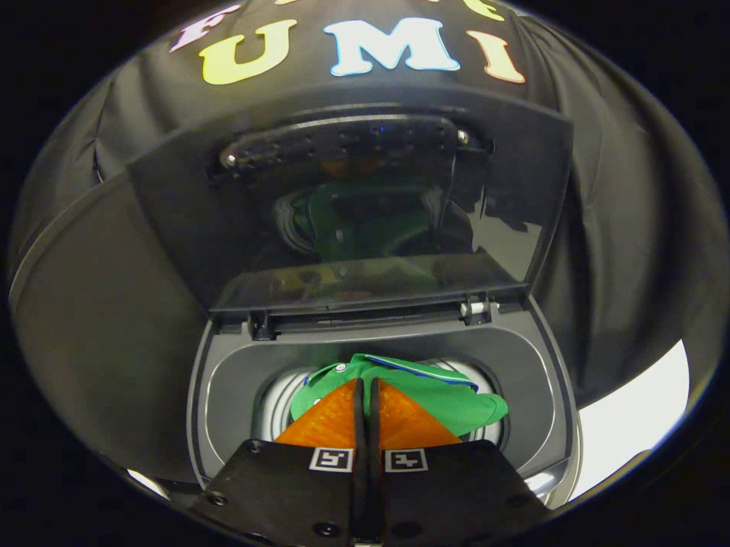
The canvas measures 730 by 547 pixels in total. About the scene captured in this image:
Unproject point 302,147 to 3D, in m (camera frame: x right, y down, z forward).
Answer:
(-0.041, -0.094, 0.139)

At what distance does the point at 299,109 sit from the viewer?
0.400 feet

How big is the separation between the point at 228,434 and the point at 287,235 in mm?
231

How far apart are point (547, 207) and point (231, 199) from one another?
26.2 centimetres

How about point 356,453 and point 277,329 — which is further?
point 277,329

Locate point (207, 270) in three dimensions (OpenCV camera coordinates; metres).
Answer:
(-0.151, -0.006, 0.206)

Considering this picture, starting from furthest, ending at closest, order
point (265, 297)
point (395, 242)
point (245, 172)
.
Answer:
point (265, 297)
point (395, 242)
point (245, 172)

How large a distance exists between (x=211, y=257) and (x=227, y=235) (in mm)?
35

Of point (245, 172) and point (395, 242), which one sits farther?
point (395, 242)

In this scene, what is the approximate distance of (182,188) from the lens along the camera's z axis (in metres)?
0.153

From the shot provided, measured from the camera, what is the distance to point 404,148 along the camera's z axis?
144mm

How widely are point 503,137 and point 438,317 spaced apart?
19.1 cm

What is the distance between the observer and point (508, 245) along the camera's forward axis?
19.7cm

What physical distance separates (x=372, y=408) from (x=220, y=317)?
227 millimetres

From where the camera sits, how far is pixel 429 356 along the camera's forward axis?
0.772 feet

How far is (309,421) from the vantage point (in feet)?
0.285

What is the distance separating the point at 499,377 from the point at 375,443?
0.209 m

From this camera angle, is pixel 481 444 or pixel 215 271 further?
pixel 215 271

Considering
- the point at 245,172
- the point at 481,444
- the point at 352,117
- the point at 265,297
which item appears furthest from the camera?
the point at 265,297

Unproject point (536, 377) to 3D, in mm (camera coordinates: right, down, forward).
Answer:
(157, 107, 169)

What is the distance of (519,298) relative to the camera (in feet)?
0.777

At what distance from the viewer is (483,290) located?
23.0 cm

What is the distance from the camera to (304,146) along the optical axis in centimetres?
13.8
